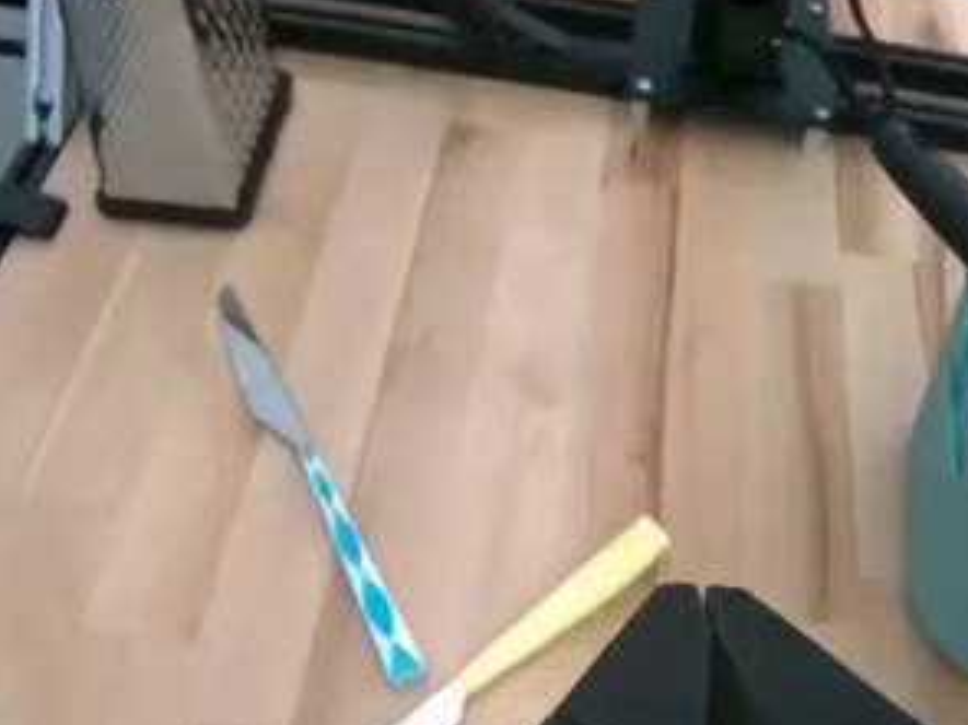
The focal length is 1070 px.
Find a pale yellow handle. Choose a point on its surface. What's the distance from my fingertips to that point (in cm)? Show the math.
Where the fingertips would meet: pixel (716, 629), depth: about 10.9 cm
Pale yellow handle: pixel (634, 552), depth: about 46.3 cm
Ahead = object depth - fingertip depth = 46.3 - 10.9 = 35.4 cm
Right of the fingertips: about -0.1 cm
Down from the fingertips: about 2.7 cm
Straight-line distance = sqrt(ahead^2 + right^2 + down^2) = sqrt(35.4^2 + (-0.1)^2 + 2.7^2) = 35.5 cm
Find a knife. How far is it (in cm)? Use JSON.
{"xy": [270, 405], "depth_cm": 49.0}
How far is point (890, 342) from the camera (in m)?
0.565
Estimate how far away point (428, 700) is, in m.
0.424
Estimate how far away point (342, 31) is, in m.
0.630
